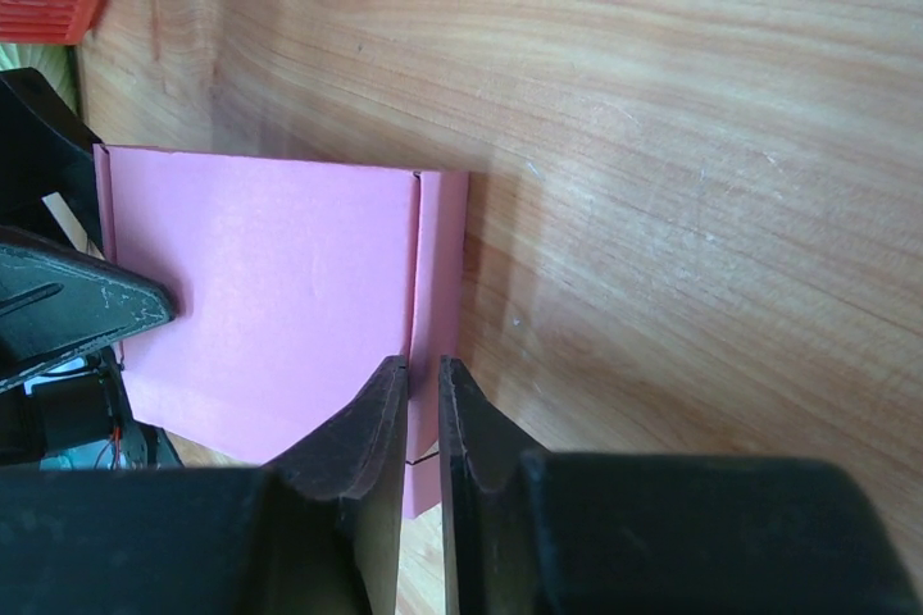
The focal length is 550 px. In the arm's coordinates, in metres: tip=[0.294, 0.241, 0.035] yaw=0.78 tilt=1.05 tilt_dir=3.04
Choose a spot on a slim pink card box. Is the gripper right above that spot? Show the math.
Slim pink card box: at (301, 253)
Going straight down, the gripper lands at: (466, 355)
Offset right in the picture ≈ -0.028 m
Offset up in the picture ≈ 0.031 m
Picture right, in the arm's axes = (cos(yaw), sin(yaw)) = (cos(0.78), sin(0.78)) = (0.711, 0.703)
Picture up, in the arm's axes = (-sin(yaw), cos(yaw)) = (-0.703, 0.711)
Move = offset right × picture right + offset up × picture up = -0.028 × (0.711, 0.703) + 0.031 × (-0.703, 0.711) = (-0.042, 0.002) m
Target = tip + move = (0.294, 0.241) + (-0.042, 0.002) = (0.252, 0.243) m
Length of the move = √((-0.042)² + 0.002²) = 0.042 m
Lined up (within 0.02 m)? 0.042 ≥ 0.02, so no
